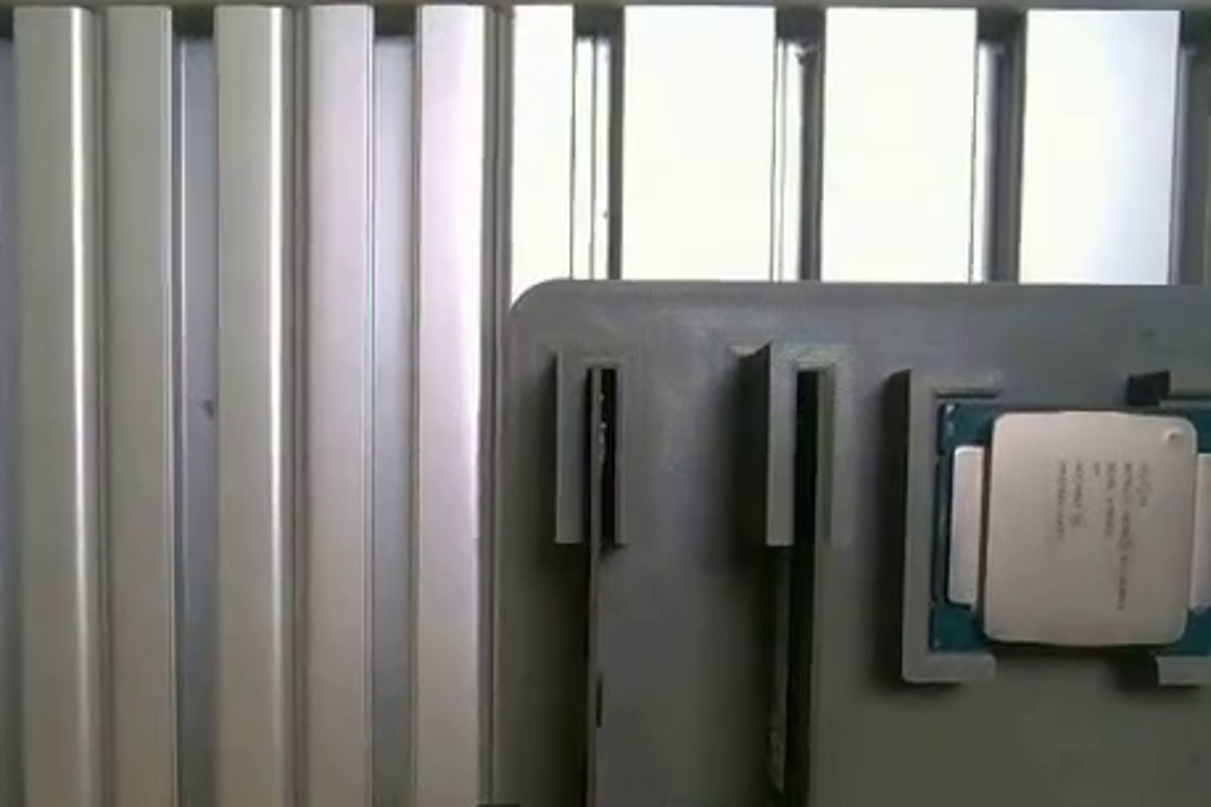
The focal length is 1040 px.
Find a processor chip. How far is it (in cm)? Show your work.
Position in the image: (1093, 486)
Opposite edges: (1084, 647), (1097, 413)
Size in the image = sqrt((1097 - 1084)^2 + (647 - 413)^2) = 234 px
Physical size ≈ 4.2 cm
Distance = focal length * physical size / size in the image = 1040 * 4.2 / 234 = 18.7 cm
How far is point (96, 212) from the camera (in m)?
0.21
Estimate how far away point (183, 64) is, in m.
0.21
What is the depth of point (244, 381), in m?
0.21
